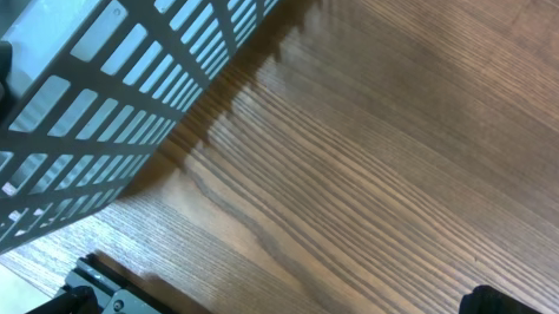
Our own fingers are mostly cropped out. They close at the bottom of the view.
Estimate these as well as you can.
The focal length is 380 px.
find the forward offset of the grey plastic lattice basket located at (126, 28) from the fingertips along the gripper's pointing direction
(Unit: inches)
approx. 3.8 in
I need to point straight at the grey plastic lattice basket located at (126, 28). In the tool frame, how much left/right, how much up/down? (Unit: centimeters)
left 6.5 cm, up 5.6 cm
